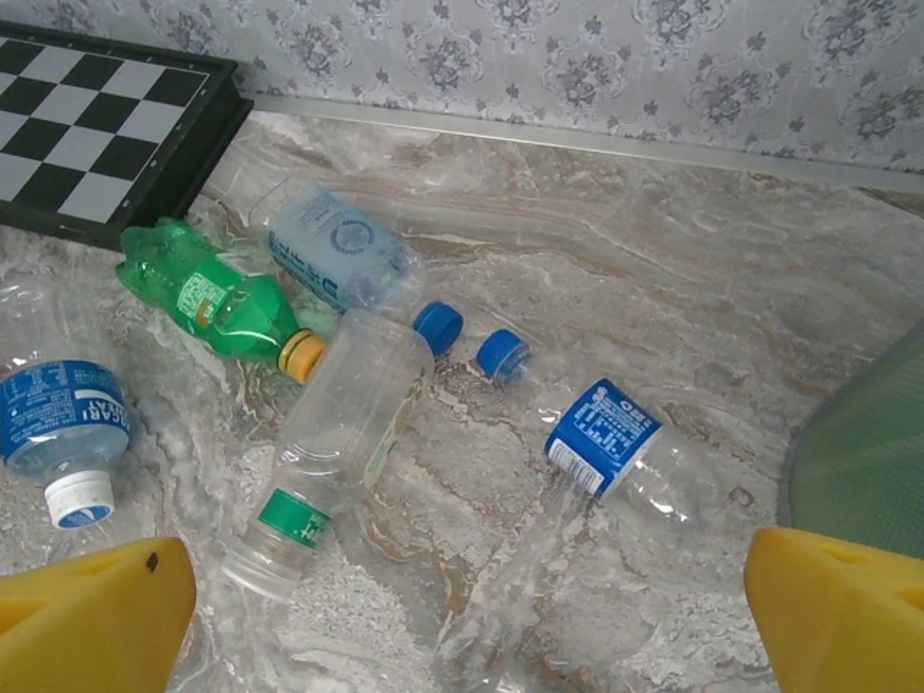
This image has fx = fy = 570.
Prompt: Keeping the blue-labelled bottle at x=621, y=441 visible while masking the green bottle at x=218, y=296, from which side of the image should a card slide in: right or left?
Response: left

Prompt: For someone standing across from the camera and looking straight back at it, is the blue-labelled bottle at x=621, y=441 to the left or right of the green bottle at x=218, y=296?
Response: left

